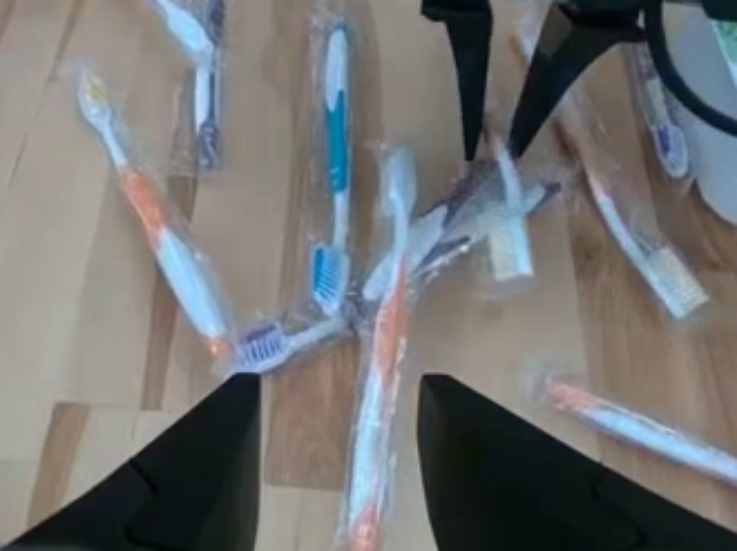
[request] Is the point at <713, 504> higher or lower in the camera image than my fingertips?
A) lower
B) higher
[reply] A
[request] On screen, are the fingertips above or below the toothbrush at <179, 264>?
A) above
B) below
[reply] B
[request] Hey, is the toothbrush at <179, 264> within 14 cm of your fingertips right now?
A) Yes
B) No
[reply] B
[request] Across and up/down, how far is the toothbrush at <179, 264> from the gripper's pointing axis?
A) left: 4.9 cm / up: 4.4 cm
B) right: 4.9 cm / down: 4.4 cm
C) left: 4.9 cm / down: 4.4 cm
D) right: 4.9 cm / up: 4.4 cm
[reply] C
